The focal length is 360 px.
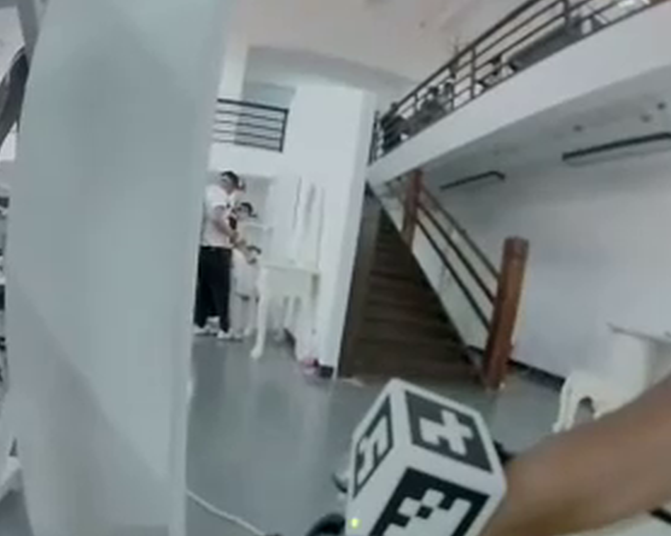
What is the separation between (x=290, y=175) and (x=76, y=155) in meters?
4.131

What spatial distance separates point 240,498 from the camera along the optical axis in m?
0.956

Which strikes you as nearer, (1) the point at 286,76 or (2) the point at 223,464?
(2) the point at 223,464

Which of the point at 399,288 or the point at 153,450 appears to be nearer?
the point at 153,450

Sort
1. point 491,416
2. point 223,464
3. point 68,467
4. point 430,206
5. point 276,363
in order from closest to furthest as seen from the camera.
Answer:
point 68,467, point 223,464, point 491,416, point 276,363, point 430,206

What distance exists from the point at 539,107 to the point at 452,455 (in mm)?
3735

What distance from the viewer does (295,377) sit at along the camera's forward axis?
2.447 meters

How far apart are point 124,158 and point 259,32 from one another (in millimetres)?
6754

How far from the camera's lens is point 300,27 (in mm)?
5975

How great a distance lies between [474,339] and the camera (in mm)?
3846

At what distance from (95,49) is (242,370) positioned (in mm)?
2319

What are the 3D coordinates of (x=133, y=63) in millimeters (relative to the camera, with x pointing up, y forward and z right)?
(258, 387, -227)

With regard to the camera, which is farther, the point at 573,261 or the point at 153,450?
the point at 573,261

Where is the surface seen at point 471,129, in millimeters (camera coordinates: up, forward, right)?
(1523, 3961, 1471)

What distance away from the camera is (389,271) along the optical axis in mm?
4166

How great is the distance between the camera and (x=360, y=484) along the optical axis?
171 millimetres

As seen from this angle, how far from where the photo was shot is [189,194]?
0.413m

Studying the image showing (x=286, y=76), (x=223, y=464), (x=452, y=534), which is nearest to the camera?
(x=452, y=534)

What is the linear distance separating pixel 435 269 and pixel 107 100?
450.1 cm

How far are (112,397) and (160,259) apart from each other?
0.183m

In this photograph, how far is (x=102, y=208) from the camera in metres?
0.376

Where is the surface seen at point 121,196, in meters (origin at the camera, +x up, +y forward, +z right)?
(0.093, 0.384, -0.241)

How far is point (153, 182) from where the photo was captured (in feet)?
1.304
